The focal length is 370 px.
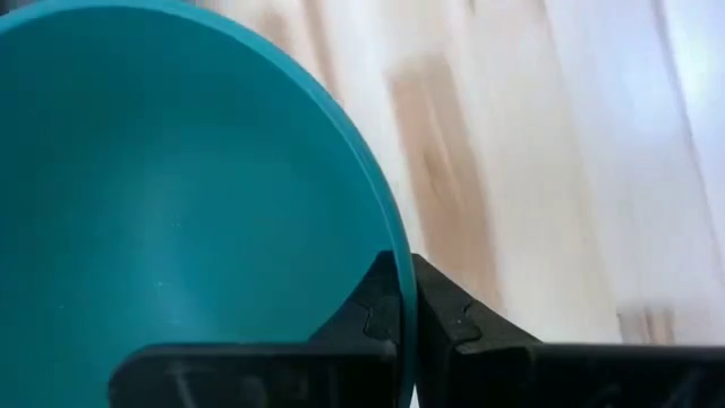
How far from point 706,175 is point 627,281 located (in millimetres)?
57

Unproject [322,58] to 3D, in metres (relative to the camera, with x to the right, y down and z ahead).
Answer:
(-0.028, -0.093, 0.233)

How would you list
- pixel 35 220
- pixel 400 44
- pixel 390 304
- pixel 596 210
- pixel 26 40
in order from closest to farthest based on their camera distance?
1. pixel 390 304
2. pixel 26 40
3. pixel 35 220
4. pixel 596 210
5. pixel 400 44

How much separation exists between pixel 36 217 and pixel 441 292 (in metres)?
0.141

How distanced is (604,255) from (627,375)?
0.551 feet

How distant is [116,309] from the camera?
0.137 meters

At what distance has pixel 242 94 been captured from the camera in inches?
4.33

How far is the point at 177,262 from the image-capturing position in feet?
0.453

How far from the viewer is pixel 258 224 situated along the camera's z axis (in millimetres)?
130

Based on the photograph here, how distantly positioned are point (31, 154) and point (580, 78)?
22.4cm

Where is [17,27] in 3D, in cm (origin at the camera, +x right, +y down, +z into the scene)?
(-9.2, -4.7, 9.6)

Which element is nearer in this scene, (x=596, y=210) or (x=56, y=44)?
(x=56, y=44)

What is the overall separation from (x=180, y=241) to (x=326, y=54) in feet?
0.496

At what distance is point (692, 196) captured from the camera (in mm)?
160

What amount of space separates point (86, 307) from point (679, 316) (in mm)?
250

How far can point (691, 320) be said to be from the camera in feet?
0.541

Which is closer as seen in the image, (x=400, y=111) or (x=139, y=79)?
(x=139, y=79)

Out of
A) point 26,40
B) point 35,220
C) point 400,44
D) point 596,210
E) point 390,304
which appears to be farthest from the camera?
point 400,44

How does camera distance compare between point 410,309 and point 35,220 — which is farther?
point 35,220

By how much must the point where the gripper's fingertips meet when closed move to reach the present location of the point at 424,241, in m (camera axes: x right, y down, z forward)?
(0.023, 0.003, 0.107)

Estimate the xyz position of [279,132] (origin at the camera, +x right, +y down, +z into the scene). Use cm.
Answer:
(-2.7, -2.3, 11.5)

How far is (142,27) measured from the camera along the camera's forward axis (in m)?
0.098

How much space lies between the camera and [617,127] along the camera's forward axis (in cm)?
16.9

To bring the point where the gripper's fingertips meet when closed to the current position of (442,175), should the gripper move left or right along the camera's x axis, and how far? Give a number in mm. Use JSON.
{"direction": "right", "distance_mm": 32}

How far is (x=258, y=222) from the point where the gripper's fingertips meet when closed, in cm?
5.4

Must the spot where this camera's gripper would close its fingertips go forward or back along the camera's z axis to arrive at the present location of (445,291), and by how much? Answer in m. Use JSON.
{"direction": "back", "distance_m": 0.031}

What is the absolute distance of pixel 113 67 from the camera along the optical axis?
4.26 inches
